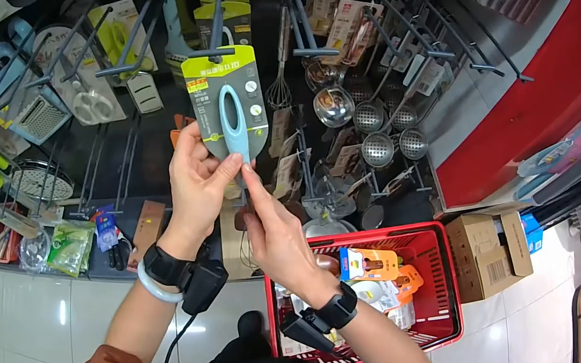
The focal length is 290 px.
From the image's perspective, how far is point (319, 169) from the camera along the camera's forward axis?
3.130 feet

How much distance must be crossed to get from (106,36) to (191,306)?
1.399ft

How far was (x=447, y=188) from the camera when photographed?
624mm

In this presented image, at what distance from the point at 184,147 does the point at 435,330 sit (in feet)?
2.43

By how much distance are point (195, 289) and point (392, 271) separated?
546 mm

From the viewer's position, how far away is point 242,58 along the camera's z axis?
27.7cm

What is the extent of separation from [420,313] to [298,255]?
24.69 inches

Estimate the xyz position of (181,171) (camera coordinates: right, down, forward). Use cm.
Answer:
(-11.4, -1.1, 29.1)

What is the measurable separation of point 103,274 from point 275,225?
3.641ft

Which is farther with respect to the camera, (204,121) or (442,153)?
(442,153)

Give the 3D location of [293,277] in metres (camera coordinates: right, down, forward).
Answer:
(0.004, 0.104, 0.308)

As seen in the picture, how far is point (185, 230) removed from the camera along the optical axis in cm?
28.7

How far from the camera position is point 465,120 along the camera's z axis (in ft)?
1.77

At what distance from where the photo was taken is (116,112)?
1.683 ft

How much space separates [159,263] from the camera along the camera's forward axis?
284 mm

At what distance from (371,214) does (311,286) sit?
23.12 inches

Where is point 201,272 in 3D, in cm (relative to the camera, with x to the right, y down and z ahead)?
(-9.4, 9.7, 29.3)

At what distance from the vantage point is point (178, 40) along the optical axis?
41.5 cm

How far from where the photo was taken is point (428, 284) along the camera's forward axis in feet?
2.31
